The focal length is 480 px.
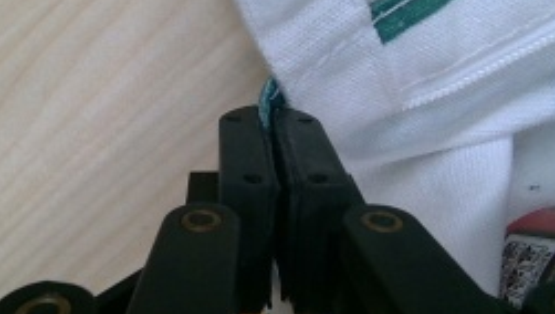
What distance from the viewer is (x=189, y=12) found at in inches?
6.53

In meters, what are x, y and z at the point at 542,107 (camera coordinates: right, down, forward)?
(0.064, -0.012, 0.121)

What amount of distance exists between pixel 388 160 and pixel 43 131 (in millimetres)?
116

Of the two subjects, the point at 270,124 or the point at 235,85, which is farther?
the point at 235,85

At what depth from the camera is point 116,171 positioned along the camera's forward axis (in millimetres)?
160

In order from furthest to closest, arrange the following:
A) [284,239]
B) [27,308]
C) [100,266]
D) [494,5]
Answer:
[100,266], [494,5], [284,239], [27,308]

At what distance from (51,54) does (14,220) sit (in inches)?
2.35

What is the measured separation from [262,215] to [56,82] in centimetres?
11.5

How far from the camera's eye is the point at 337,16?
4.47 inches

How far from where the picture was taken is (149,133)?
16.1 centimetres

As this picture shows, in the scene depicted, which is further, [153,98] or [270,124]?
[153,98]

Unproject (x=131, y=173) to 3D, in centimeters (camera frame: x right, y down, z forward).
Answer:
(-5.0, 0.6, 16.0)

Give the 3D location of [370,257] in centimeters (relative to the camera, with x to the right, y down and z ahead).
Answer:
(1.3, 1.4, 6.8)

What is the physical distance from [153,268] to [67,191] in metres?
0.11

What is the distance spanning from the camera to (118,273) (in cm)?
15.7

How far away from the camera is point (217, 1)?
0.17m

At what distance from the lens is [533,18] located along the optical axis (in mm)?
112

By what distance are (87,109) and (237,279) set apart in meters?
0.12

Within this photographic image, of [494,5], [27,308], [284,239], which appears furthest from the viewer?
[494,5]

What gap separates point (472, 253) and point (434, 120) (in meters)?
0.03

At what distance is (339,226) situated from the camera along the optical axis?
3.06 inches

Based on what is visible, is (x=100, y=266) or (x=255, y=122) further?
(x=100, y=266)

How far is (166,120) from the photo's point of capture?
6.38 inches
